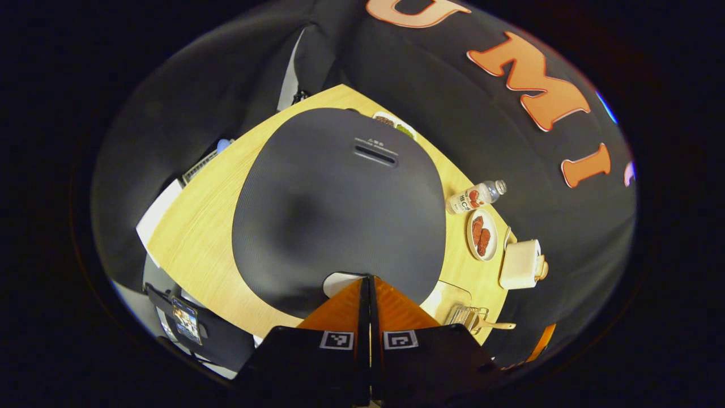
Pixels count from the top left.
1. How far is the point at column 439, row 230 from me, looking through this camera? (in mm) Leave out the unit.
205
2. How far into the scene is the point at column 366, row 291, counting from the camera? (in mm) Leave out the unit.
125
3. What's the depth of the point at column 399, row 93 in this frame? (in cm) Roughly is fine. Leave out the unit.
52
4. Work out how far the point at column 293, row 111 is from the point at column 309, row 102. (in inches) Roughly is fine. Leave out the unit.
3
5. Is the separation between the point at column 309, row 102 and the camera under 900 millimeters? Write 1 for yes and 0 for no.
1
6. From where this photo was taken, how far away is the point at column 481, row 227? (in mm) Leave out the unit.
527
